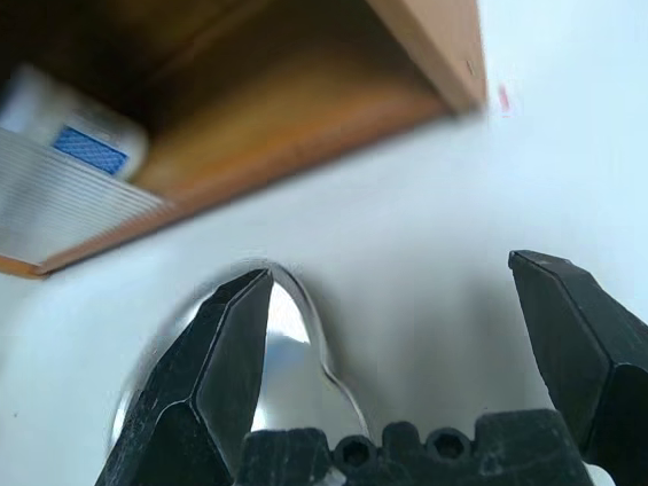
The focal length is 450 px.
Input: Compare the depth of the white bottle at column 72, row 124 and the spot at pixel column 360, row 155. Which is farther?
Output: the white bottle at column 72, row 124
Input: What depth would a depth sensor at the camera report for the spot at pixel column 329, row 453?
Output: It's roughly 61 mm from the lens.
Input: I'd like to know the distance between the white bottle at column 72, row 124 and the spot at pixel column 431, row 285.
Output: ~248 mm
Input: Please determine whether the spot at pixel column 623, row 429 is closer to the camera than the spot at pixel column 431, row 285. True or false?
Output: True
